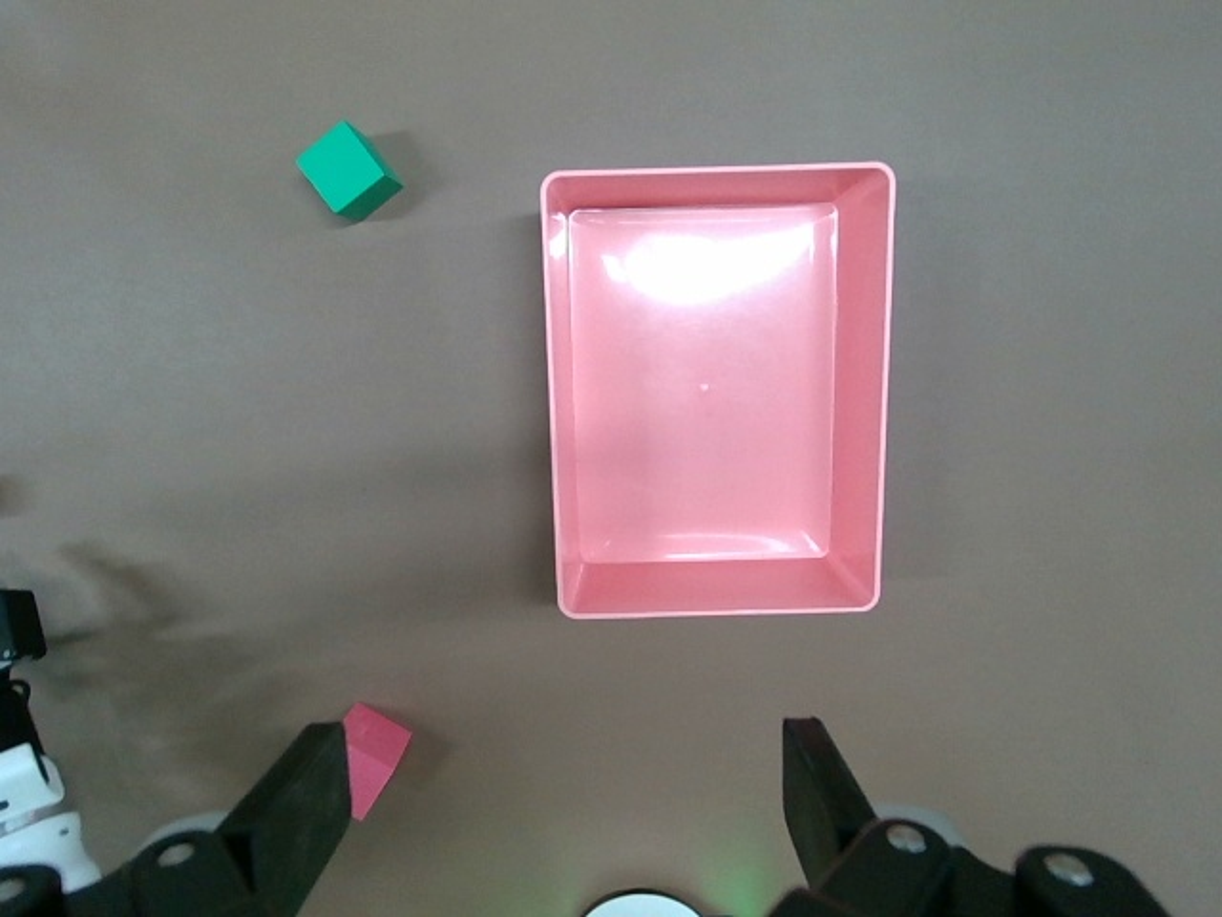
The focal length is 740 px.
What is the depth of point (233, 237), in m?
0.60
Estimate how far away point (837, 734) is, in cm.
68.3
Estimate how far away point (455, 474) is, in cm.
64.0
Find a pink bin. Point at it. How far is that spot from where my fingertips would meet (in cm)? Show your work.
Where the fingertips would meet: pixel (566, 730), depth ≈ 16.4 cm
Pink bin: pixel (720, 392), depth ≈ 62.3 cm
Ahead = object depth − fingertip depth = 62.3 − 16.4 = 45.9 cm
Right of the fingertips ≈ 9.9 cm
Down from the fingertips ≈ -11.8 cm
Total distance = √(ahead² + right² + down²) = √(45.9² + 9.9² + (-11.8)²) = 48.4 cm
